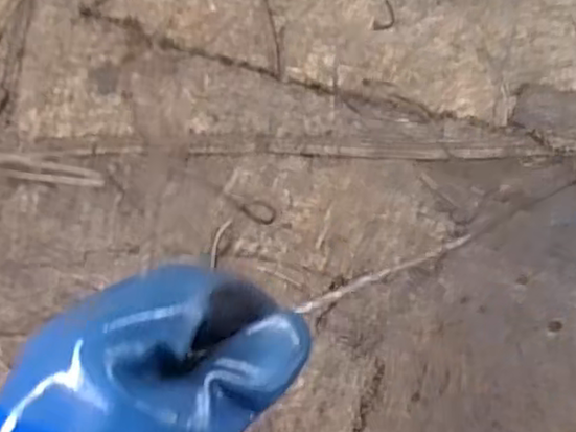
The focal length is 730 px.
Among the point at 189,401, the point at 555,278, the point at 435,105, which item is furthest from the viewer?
the point at 435,105

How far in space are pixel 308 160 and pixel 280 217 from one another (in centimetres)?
8.5

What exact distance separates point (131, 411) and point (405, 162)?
2.358 feet

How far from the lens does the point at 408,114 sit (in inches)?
38.11

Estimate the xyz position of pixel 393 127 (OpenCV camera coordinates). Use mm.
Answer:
(142, -119, 967)

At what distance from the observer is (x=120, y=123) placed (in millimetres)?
1015

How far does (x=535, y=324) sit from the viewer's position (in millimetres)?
850

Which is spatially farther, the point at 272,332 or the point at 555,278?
the point at 555,278

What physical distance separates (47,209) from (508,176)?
1.950 feet

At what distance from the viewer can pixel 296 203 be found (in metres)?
0.95

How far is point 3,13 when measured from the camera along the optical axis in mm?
1102

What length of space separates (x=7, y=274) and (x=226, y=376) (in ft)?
2.36

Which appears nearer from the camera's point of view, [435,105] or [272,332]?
[272,332]

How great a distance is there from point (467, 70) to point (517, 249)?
268 mm

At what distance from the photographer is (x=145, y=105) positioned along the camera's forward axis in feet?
3.35

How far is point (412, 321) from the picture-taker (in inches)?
34.42

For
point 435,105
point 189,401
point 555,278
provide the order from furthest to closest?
point 435,105
point 555,278
point 189,401

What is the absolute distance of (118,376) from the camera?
27.8cm

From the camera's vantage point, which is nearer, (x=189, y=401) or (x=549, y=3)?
(x=189, y=401)

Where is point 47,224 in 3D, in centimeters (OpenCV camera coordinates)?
(-30.5, 1.0, 96.5)

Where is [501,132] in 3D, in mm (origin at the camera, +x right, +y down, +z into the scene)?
(283, -111, 951)

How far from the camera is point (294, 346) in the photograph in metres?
0.32

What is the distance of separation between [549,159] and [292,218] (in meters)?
0.34
